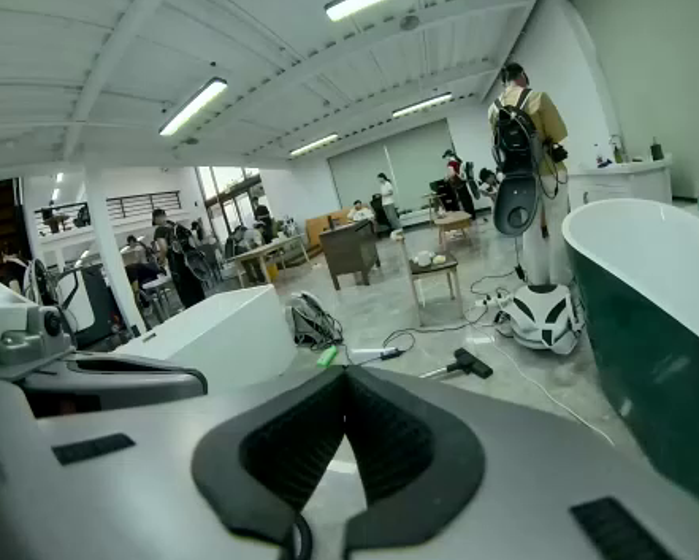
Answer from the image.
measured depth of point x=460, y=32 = 2.08 meters
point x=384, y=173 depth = 4.73 meters
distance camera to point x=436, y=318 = 1.79 meters
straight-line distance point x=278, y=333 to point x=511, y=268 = 2.20 meters
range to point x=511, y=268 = 2.12 meters
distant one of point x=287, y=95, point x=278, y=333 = point x=287, y=95
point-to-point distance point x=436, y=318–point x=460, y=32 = 3.73 meters
